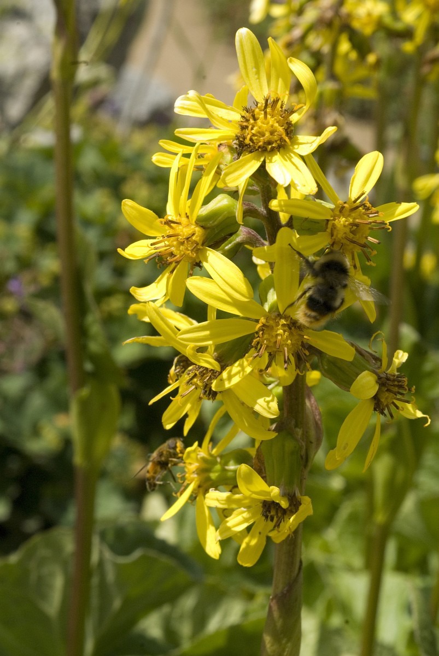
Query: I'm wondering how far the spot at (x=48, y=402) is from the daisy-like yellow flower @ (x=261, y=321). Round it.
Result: 0.32 m
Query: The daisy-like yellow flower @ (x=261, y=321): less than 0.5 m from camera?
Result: yes
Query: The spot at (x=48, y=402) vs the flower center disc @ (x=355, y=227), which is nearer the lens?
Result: the flower center disc @ (x=355, y=227)
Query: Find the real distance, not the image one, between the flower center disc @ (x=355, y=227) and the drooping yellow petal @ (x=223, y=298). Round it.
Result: 0.03 m
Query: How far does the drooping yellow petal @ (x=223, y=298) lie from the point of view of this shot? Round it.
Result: 0.23 m
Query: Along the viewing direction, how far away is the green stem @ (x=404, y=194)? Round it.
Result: 0.42 m
